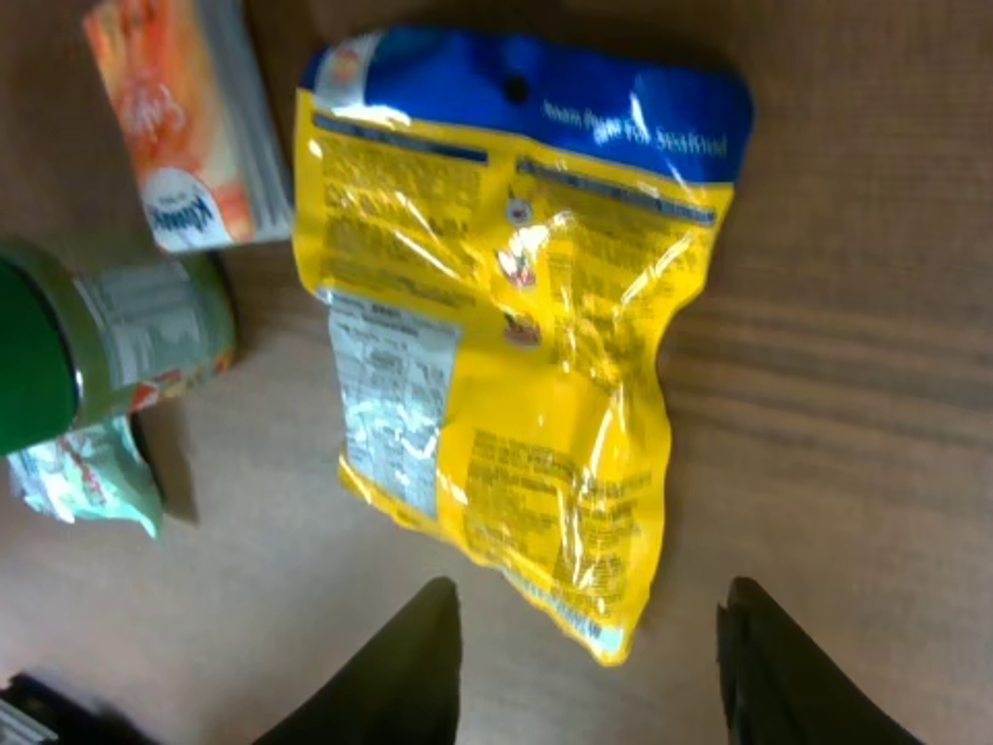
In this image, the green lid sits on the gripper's left.
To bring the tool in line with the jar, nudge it left.
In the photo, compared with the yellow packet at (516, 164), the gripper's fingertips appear lower.
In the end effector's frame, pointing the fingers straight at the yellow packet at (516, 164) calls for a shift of 17 mm left and 48 mm up.
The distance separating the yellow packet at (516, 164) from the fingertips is 116 mm.
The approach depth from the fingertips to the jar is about 113 mm.
